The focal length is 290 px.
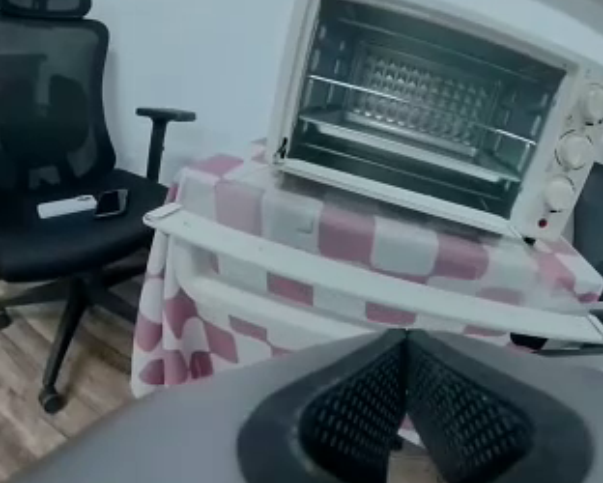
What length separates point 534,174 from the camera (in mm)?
273

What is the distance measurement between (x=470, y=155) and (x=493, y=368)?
507 millimetres

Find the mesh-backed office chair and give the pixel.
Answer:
(49, 140)

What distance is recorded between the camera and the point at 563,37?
493mm

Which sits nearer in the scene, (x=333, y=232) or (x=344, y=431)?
(x=344, y=431)

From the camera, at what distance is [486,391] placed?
5.9cm

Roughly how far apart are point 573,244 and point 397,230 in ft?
2.055

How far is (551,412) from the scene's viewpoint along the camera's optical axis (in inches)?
1.72

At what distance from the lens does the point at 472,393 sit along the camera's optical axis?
0.063 m

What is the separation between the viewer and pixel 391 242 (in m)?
0.321

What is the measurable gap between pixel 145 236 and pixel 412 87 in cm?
70.5

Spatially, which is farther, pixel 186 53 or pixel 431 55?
pixel 186 53

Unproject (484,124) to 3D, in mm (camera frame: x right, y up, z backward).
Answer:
(346, 227, -457)

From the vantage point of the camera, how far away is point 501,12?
0.539m

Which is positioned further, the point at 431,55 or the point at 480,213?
the point at 431,55

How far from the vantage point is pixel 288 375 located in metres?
0.081

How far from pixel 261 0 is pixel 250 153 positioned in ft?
2.165

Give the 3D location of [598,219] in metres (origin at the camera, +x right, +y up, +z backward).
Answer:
(0.787, 0.031, -0.521)
